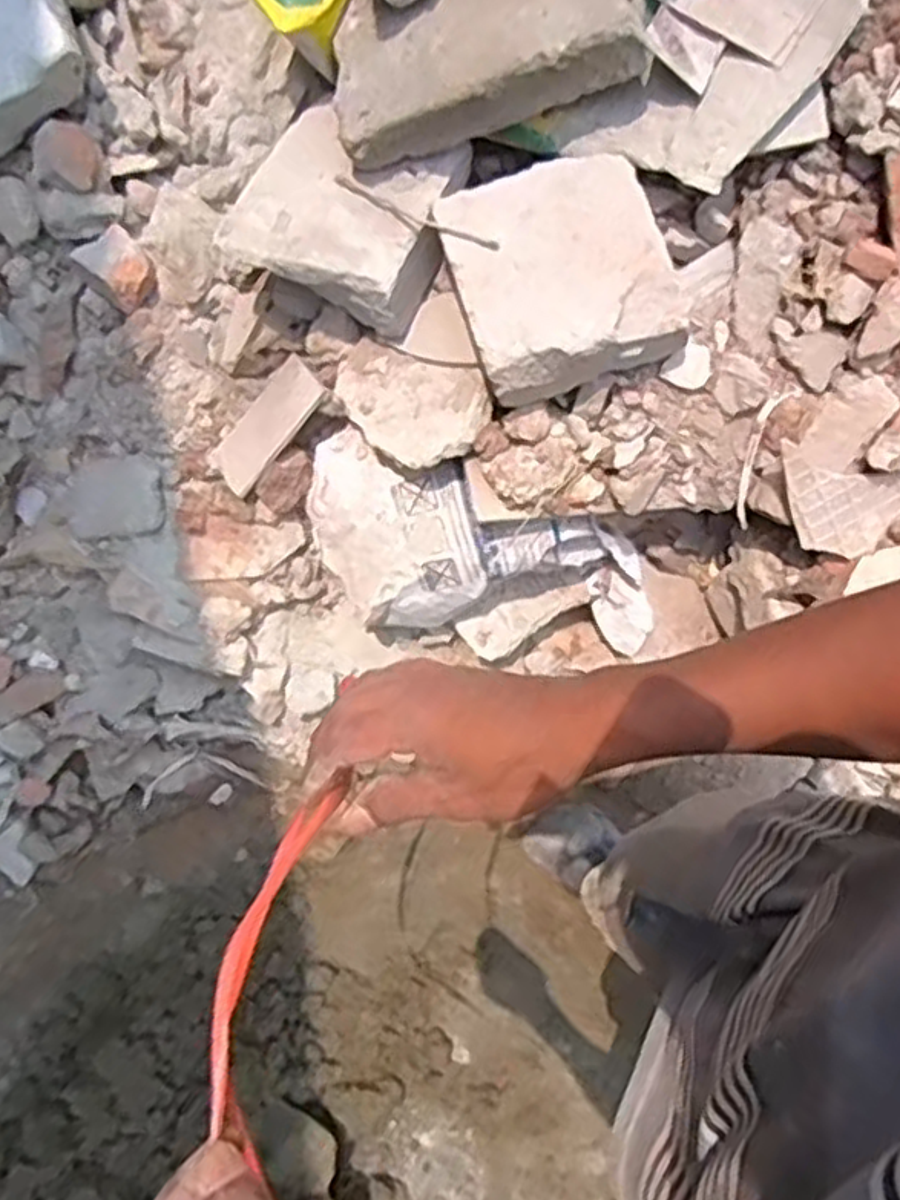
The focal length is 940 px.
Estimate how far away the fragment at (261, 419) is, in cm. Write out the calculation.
Edges: (311, 371), (223, 480)
True size ≈ 16.2 cm
Apparent size = √((311 - 223)² + (480 - 371)²) = 140 px
Depth = focal length · true size / apparent size = 940 · 16.2 / 140 = 108.8 cm
